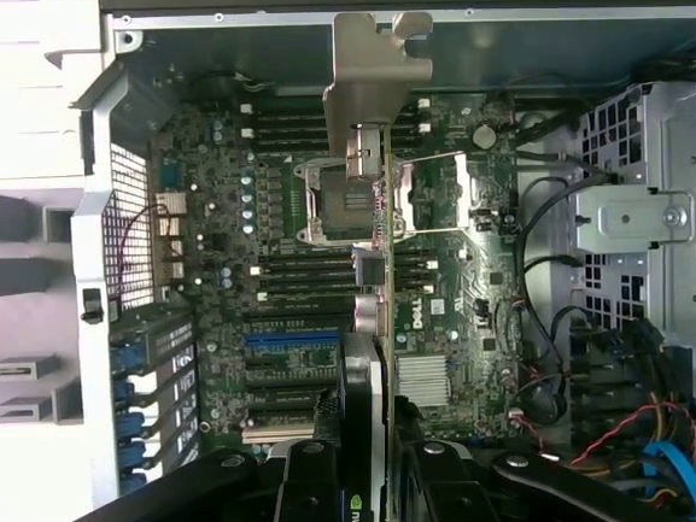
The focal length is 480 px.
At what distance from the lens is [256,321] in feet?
1.337

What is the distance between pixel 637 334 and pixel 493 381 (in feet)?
0.416

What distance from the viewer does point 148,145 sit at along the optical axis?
1.214 feet

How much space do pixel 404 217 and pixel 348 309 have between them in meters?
0.092

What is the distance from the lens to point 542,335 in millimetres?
422

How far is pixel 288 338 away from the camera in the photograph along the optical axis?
41.0cm

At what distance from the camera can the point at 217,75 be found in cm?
35.2

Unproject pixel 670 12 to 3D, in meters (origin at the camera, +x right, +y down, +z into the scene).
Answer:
(0.184, -0.142, 0.272)

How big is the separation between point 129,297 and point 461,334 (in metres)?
0.270

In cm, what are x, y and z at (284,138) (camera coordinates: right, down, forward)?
(-5.5, -10.5, 40.6)

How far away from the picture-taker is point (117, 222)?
11.87 inches

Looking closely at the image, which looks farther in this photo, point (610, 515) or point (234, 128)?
point (234, 128)

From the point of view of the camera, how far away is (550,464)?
0.097 meters

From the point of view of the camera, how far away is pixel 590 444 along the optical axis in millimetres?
349

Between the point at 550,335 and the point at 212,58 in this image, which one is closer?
the point at 212,58

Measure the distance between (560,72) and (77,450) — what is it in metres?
0.527

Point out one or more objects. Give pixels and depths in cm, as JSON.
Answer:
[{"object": "gpu", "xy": [376, 276], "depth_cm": 14.6}, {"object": "processor socket", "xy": [335, 198], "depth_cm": 40.9}]

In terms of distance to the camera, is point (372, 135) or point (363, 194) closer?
point (372, 135)
